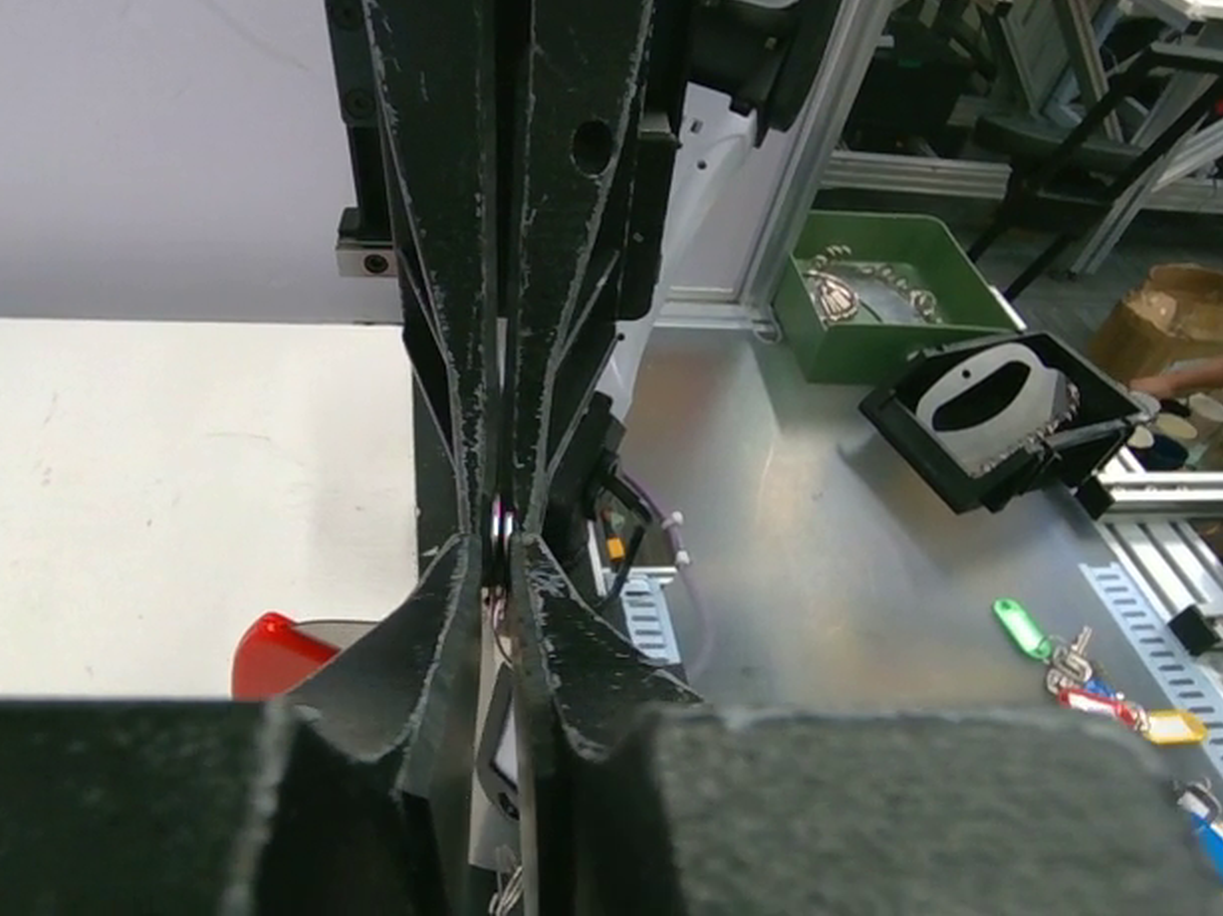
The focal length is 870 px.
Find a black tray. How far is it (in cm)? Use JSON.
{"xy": [1064, 458], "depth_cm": 66.9}
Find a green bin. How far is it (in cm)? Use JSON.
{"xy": [853, 353], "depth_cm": 75.6}
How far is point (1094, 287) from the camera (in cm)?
246.4
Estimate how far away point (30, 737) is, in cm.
3.3
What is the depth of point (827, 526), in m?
0.66
